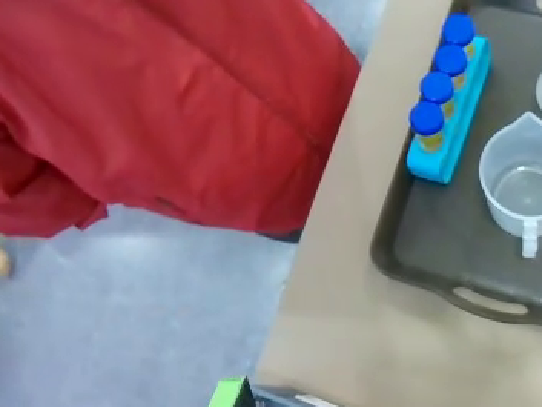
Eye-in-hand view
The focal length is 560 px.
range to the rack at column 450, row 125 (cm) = 57.2
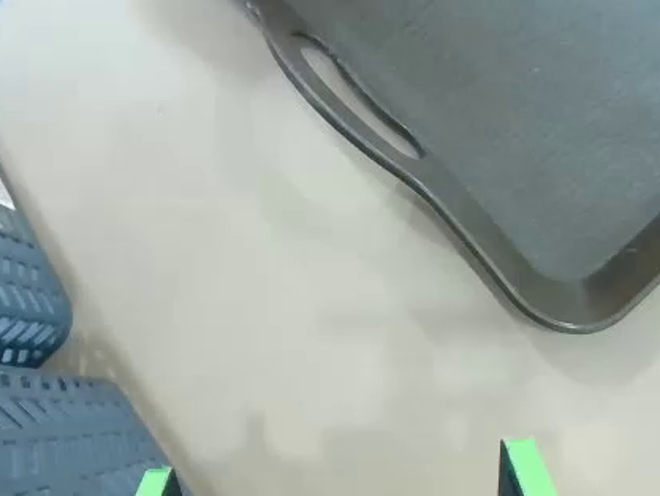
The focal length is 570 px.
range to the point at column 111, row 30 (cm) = 30.1
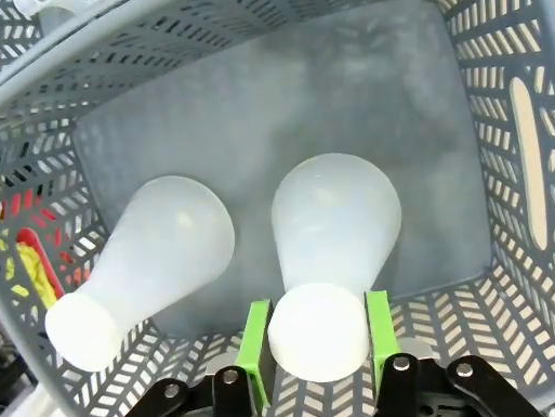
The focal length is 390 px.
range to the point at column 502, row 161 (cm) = 19.4
